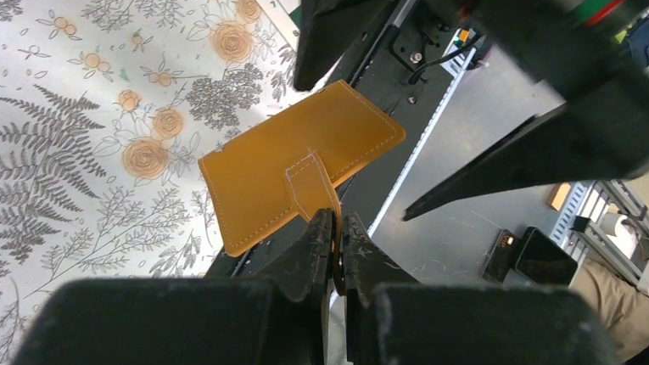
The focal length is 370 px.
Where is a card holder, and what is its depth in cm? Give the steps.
Location: (277, 154)
Edges: (214, 209), (376, 106)
Apparent span = √((376 - 214)² + (209 - 106)²) = 192 px
True span ≈ 10.4 cm
Depth = focal length · true span / apparent span = 370 · 10.4 / 192 = 20.0 cm
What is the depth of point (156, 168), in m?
0.36
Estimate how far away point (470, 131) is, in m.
0.53
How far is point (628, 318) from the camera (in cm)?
74.1
